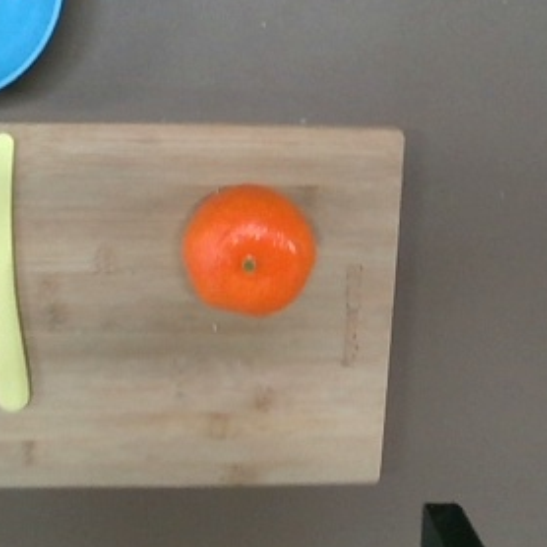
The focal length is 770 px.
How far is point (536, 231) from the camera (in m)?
0.492
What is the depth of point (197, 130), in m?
0.449
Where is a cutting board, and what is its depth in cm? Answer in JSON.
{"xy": [124, 402], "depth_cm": 48.9}
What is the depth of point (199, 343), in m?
0.482
